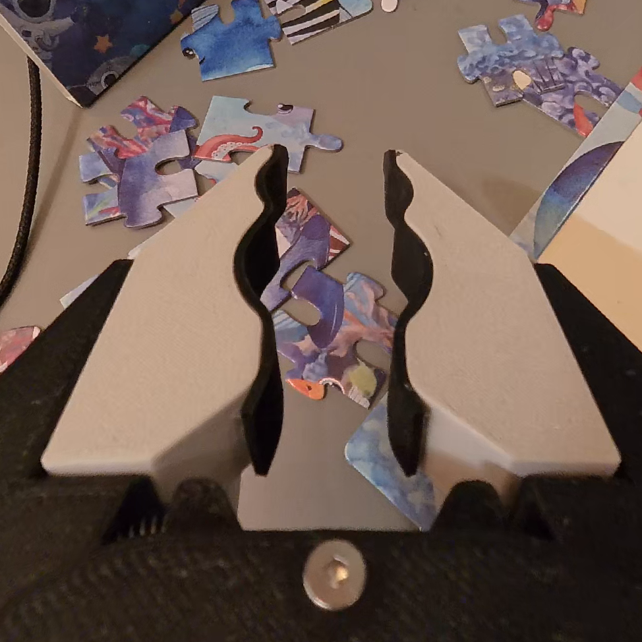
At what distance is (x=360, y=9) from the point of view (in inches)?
9.20

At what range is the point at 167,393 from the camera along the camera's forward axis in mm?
76

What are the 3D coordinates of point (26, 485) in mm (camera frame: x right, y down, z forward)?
(-33, 18, 68)

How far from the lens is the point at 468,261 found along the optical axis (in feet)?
0.310

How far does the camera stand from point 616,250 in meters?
0.199

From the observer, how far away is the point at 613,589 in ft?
0.178

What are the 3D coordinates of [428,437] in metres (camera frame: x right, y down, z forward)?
(0.015, 0.014, 0.076)

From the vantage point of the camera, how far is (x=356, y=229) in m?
0.210

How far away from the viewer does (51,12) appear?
193mm

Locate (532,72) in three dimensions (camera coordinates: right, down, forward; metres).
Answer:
(0.096, -0.112, 0.217)

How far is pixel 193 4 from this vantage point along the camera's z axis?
0.239 meters

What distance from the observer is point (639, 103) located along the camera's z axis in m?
0.211
